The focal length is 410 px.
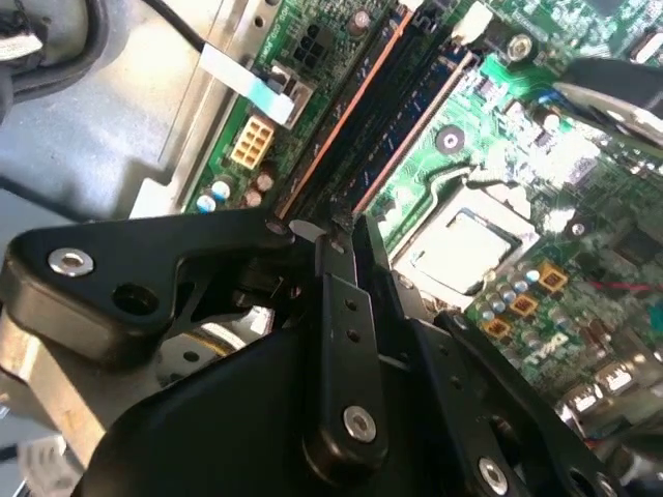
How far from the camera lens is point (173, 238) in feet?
0.291

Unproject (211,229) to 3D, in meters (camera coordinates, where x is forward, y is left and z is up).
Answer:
(0.099, 0.029, 0.004)

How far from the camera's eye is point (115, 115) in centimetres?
18.1

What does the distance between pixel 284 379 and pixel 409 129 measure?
94mm

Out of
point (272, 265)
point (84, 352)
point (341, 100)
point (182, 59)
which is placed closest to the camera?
point (84, 352)

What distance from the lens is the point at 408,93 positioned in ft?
0.485

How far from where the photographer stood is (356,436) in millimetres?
61

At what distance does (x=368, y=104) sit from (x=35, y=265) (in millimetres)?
121

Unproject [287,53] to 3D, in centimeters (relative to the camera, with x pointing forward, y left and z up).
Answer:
(14.9, 1.6, 7.1)

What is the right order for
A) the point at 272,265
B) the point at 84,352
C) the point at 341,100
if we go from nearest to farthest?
the point at 84,352, the point at 272,265, the point at 341,100

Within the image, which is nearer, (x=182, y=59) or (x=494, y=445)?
(x=494, y=445)

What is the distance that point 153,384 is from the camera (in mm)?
69

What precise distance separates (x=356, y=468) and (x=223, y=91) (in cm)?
15.5

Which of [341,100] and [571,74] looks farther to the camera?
[341,100]

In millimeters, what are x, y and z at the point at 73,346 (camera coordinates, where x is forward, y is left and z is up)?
(67, 42, -16)

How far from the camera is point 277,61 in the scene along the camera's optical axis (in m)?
0.151

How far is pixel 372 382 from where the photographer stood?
7.4 cm

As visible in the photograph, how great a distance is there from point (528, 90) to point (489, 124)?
0.71 inches

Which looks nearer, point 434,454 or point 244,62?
point 434,454

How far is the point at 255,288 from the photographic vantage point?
0.364ft

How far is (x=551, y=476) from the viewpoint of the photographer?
2.99 inches

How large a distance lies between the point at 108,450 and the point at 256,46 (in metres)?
0.150

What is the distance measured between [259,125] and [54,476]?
134 mm
